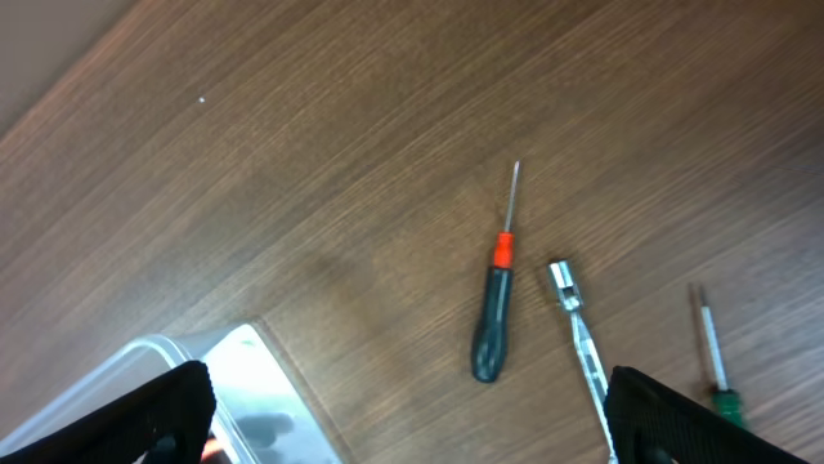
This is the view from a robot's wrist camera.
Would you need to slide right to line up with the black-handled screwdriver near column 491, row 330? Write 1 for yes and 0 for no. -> 1
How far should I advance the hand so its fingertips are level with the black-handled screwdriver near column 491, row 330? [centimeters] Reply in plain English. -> 14.7 cm in the pointing direction.
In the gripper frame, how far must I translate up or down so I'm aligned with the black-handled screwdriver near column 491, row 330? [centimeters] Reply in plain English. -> You'd move 9.9 cm down.
